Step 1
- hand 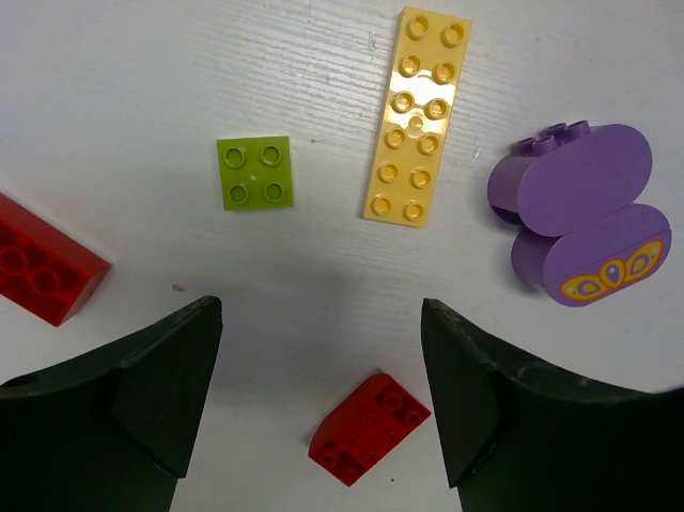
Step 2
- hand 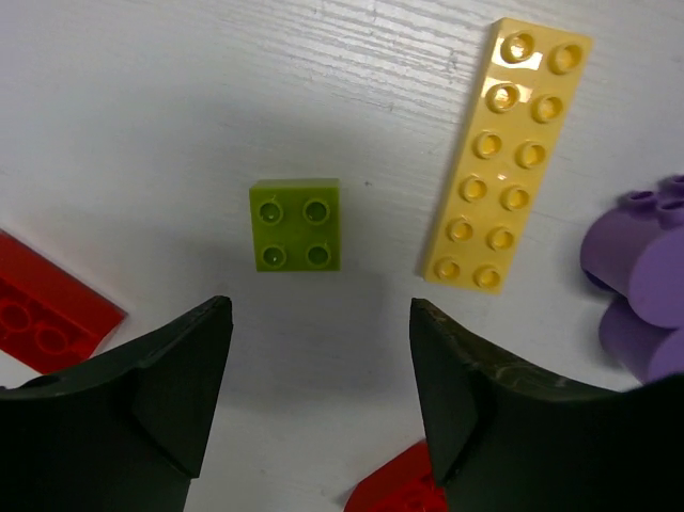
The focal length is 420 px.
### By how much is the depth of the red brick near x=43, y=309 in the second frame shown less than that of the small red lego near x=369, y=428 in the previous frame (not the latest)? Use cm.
5.9 centimeters.

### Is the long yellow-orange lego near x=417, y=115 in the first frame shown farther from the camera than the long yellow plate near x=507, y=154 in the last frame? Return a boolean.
True

